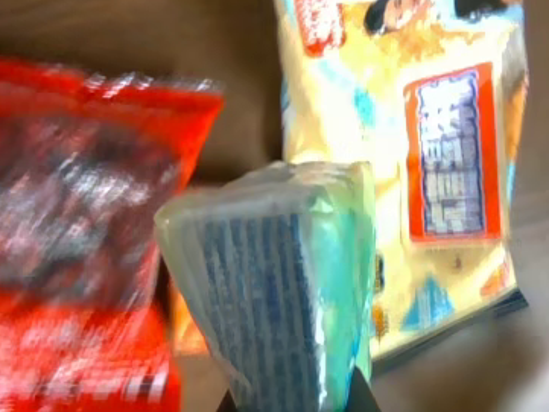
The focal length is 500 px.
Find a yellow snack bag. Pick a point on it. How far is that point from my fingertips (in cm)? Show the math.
Where the fingertips would meet: at (299, 396), depth ~ 9.5 cm
Yellow snack bag: at (402, 46), depth ~ 20.0 cm
Forward = object depth - fingertip depth = 20.0 - 9.5 = 10.5 cm
Right of the fingertips ~ 4.1 cm
Down from the fingertips ~ -10.5 cm
Distance = sqrt(forward**2 + right**2 + down**2) = sqrt(10.5**2 + 4.1**2 + (-10.5)**2) = 15.4 cm
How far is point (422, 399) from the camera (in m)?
0.31
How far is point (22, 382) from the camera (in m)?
0.20
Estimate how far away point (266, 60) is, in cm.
23.7
